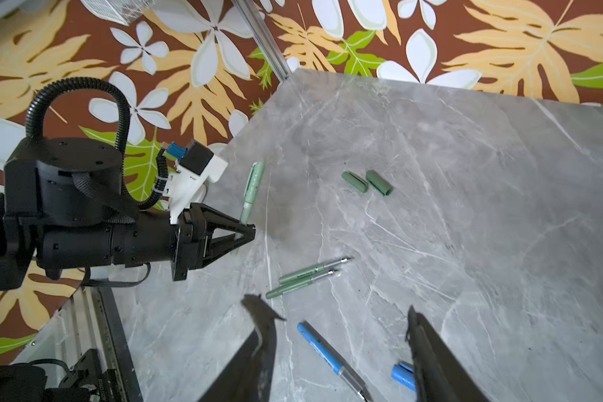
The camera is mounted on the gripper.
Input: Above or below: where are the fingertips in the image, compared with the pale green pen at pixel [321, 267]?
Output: below
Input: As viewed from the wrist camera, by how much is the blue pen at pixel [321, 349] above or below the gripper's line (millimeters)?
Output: down 230 millimetres
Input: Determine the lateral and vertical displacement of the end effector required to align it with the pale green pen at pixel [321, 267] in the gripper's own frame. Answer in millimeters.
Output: left 23 millimetres, then down 189 millimetres
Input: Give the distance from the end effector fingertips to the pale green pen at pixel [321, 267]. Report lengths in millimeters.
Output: 296 millimetres
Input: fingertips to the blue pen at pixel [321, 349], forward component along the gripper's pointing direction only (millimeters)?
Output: 135 millimetres
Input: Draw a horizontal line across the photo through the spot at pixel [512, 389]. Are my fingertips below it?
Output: no
